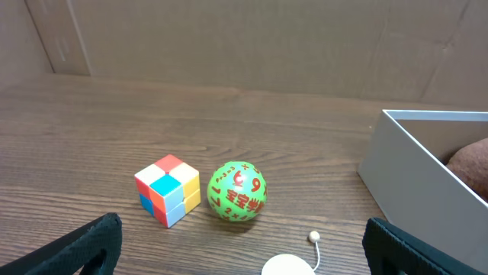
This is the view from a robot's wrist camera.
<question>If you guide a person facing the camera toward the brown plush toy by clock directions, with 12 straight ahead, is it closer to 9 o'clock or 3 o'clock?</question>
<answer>9 o'clock</answer>
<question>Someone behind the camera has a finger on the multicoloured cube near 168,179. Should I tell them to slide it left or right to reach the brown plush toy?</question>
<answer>right</answer>
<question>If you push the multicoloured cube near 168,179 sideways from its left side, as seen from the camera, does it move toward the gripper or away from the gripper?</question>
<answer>toward the gripper</answer>
